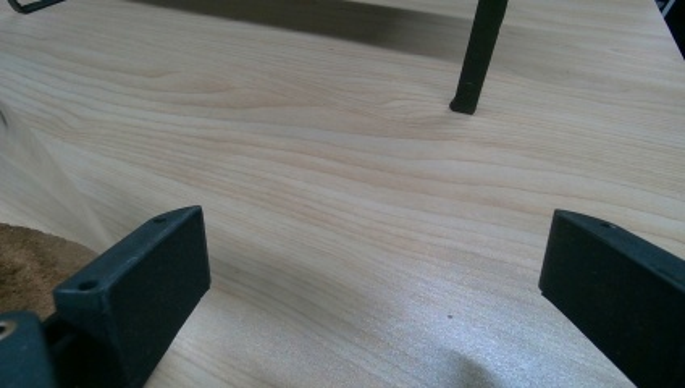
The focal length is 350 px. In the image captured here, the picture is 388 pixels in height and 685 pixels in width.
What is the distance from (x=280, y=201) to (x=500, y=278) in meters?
0.100

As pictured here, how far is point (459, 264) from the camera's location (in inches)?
5.54

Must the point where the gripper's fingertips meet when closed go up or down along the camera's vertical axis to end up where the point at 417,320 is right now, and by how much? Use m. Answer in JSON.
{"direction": "down", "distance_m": 0.039}

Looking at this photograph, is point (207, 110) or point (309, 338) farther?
point (207, 110)

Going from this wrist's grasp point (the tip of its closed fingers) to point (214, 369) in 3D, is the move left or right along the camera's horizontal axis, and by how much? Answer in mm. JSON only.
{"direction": "left", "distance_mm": 51}

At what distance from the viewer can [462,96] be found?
0.663 feet

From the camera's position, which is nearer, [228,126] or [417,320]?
[417,320]

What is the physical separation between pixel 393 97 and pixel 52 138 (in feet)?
0.671

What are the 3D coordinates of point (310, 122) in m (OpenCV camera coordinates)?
(-0.019, -0.042, 0.208)

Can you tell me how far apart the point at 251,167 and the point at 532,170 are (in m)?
0.143

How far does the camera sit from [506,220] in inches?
6.12

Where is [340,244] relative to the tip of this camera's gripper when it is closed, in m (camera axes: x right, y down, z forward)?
(-0.010, 0.015, 0.036)

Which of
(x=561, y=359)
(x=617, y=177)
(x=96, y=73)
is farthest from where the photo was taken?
(x=96, y=73)

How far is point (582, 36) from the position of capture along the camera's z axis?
0.280 m

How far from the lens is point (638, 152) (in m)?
0.183

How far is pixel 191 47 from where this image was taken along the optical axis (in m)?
0.280

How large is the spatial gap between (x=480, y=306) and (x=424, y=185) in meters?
0.063

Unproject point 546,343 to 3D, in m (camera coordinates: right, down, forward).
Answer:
(0.070, 0.051, 0.119)

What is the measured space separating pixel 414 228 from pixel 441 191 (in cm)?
2.7

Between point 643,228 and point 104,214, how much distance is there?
241mm

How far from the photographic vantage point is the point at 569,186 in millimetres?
168

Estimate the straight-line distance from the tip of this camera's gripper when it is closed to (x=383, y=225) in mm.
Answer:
44

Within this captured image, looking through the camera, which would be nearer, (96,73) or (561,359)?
(561,359)

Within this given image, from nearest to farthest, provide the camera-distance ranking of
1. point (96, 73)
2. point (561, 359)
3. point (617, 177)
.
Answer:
point (561, 359)
point (617, 177)
point (96, 73)

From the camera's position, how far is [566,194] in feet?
0.541

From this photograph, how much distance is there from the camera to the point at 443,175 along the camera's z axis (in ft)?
0.576

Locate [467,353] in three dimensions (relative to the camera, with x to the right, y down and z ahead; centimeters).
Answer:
(4.2, 5.3, 11.7)
